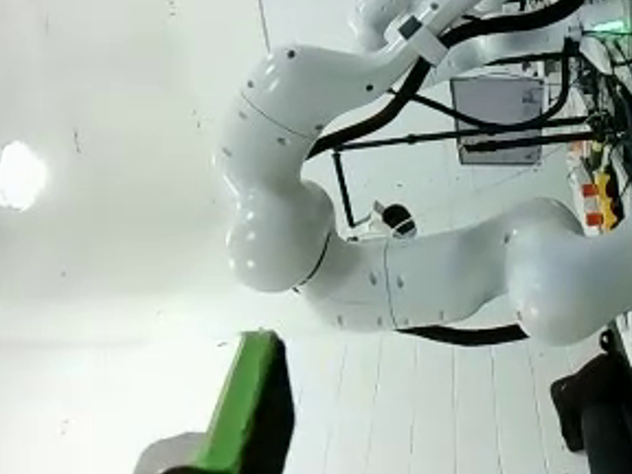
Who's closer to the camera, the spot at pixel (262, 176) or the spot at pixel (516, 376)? The spot at pixel (262, 176) is the nearer one.
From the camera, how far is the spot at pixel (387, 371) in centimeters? I'd estimate 358 cm.
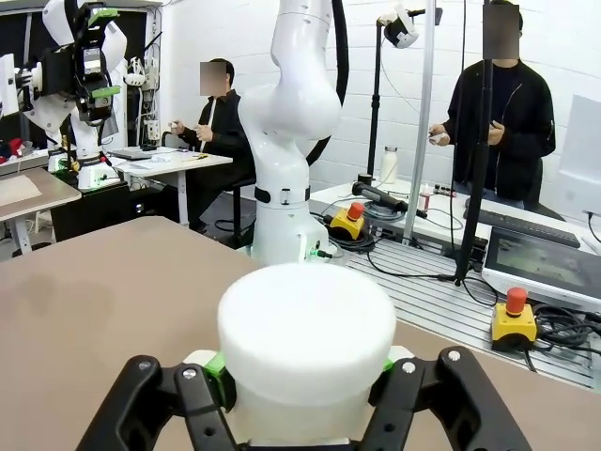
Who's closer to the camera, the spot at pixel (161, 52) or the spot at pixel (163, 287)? The spot at pixel (163, 287) is the nearer one.
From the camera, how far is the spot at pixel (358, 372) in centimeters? I'd estimate 8 cm.
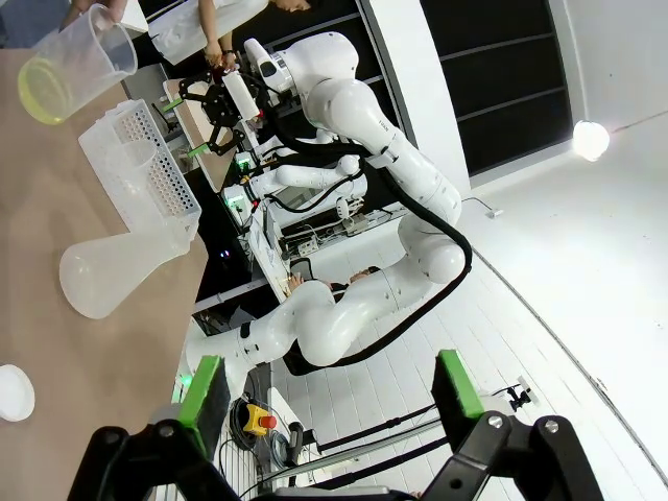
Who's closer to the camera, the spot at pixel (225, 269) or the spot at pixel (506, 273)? The spot at pixel (225, 269) is the nearer one.
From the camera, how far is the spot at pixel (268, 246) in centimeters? I'd estimate 232 cm.
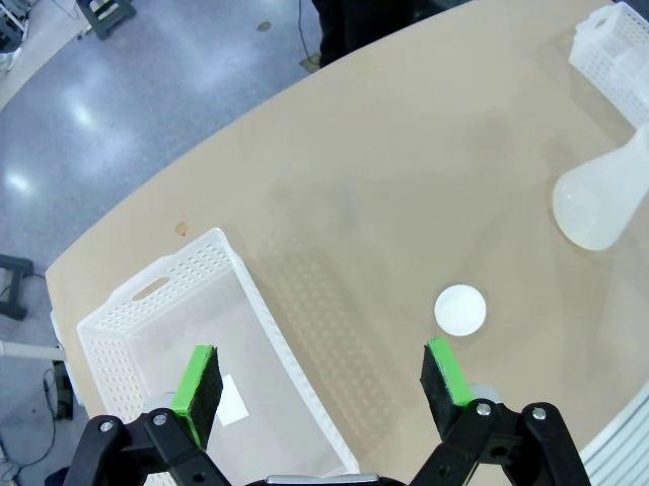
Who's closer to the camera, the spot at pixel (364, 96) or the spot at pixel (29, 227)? The spot at pixel (364, 96) is the nearer one.
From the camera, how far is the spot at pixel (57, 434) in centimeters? I'd estimate 127 cm.
